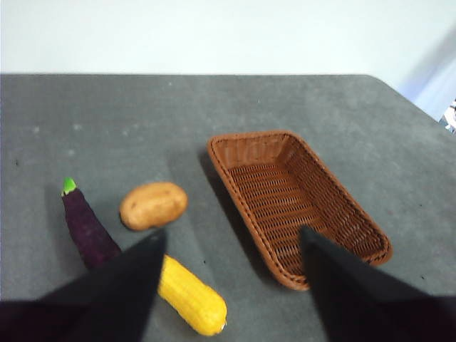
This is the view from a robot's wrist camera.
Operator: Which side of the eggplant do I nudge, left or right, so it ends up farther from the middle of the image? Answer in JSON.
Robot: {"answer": "right"}
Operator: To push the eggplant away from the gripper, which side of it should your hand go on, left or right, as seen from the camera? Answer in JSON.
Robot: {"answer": "right"}
